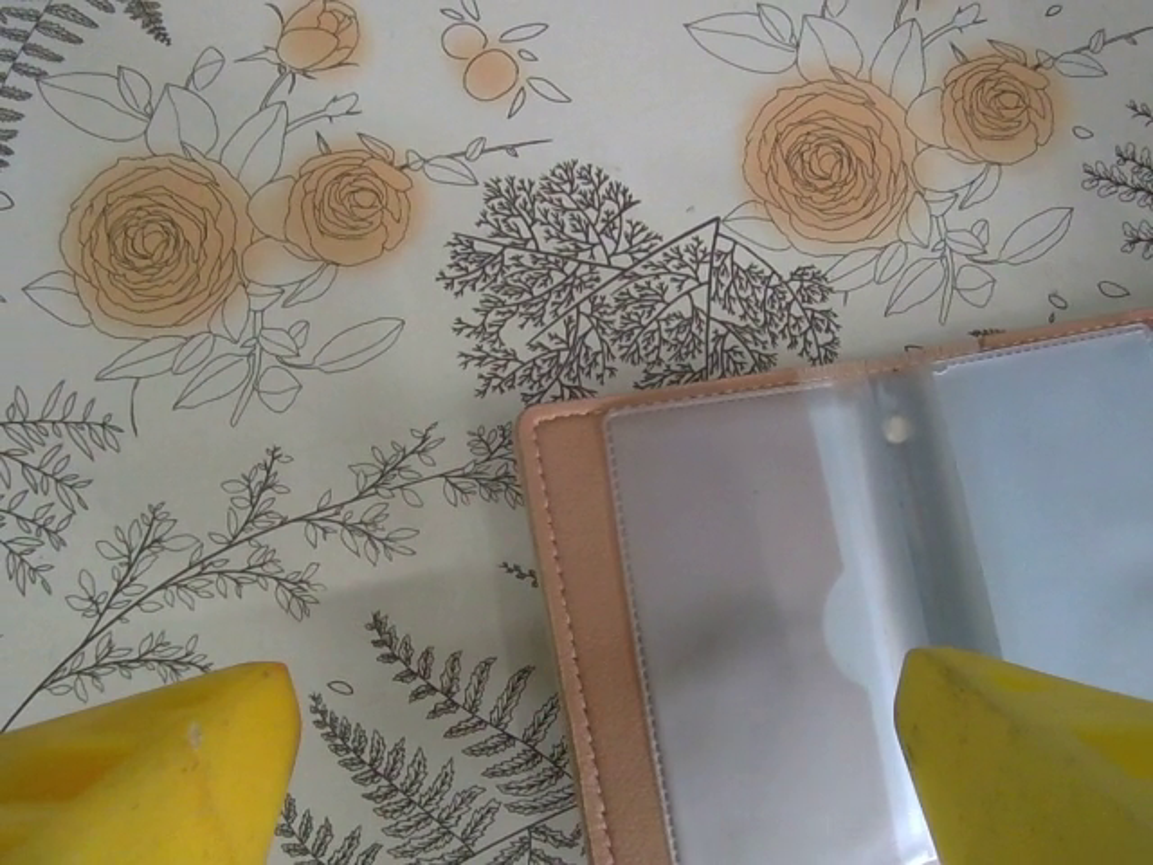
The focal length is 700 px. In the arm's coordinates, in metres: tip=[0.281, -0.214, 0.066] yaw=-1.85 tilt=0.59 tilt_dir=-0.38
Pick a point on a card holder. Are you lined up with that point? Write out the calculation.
Card holder: pixel (753, 541)
Going straight down, the gripper lands at: (583, 652)
Gap right in the image: about 0.033 m
Gap up in the image: about 0.019 m
Image right, in the arm's axes = (cos(yaw), sin(yaw)) = (cos(-1.85), sin(-1.85)) = (-0.276, -0.961)
Image up, in the arm's axes = (-sin(yaw), cos(yaw)) = (0.961, -0.276)
Move = gap right * image right + gap up * image up = 0.033 * (-0.276, -0.961) + 0.019 * (0.961, -0.276) = (0.009, -0.037) m
New position = tip + move = (0.281, -0.214) + (0.009, -0.037) = (0.290, -0.251) m
Length of the move = sqrt(0.009^2 + (-0.037)^2) = 0.038 m
Lined up (within 0.02 m)? 0.038 >= 0.02, so no
